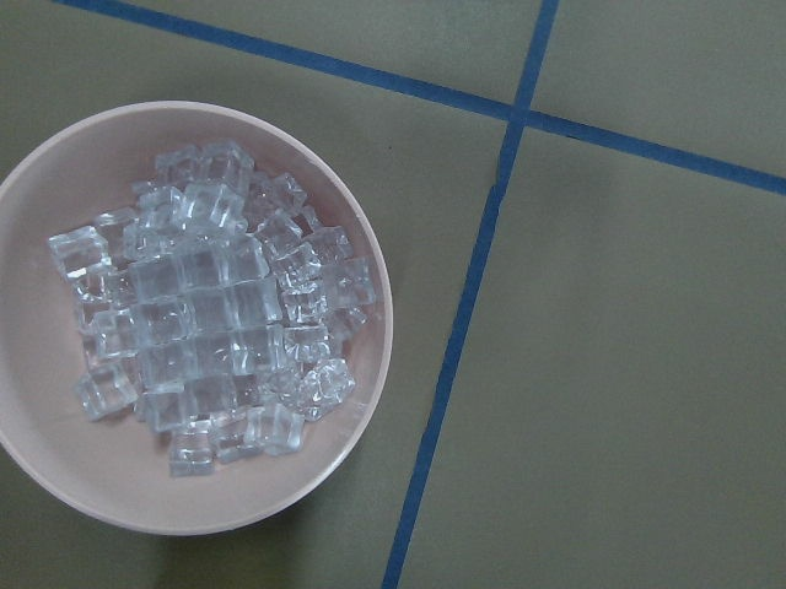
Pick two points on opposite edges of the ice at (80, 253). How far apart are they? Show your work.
True span ≈ 2.2 cm
Edges: (73, 231), (86, 270)
Span in pixels = √((86 − 73)² + (270 − 231)²) = 41 px
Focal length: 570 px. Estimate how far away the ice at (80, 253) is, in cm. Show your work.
Depth = focal length × true span / span in pixels = 570 × 2.2 / 41 = 30.6 cm
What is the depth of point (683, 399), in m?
0.36
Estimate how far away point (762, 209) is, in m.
0.35
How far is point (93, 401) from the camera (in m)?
0.31
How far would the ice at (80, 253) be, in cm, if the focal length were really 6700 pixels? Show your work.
Depth = focal length × true span / span in pixels = 6700 × 2.2 / 41 = 359.5 cm
